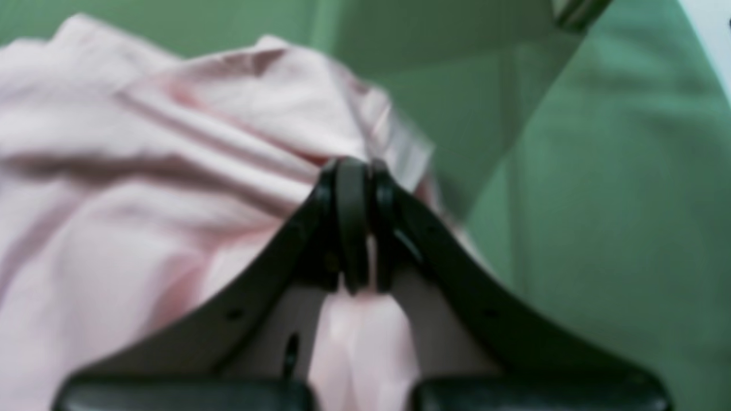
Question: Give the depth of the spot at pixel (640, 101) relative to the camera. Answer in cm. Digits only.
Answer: 21.3

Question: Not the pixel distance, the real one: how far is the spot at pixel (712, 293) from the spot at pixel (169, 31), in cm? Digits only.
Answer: 36.8

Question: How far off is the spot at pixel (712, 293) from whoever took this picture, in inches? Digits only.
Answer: 6.6

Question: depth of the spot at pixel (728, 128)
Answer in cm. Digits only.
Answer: 20.9

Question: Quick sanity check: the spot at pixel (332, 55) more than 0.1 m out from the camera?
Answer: yes

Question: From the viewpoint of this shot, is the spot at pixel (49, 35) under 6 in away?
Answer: no

